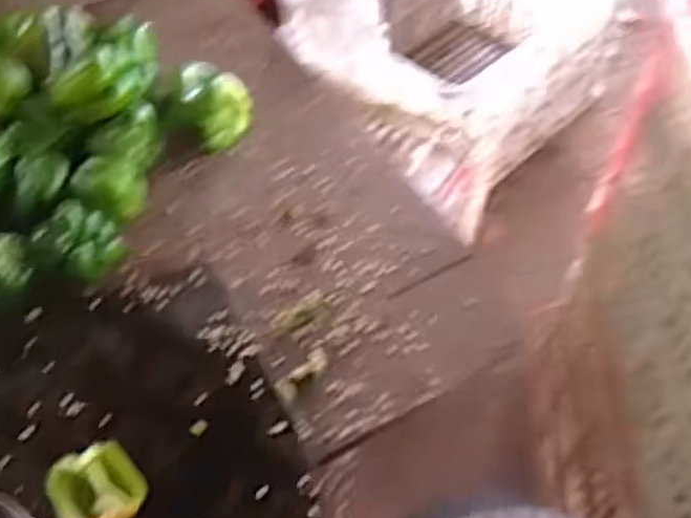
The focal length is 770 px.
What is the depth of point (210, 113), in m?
0.797
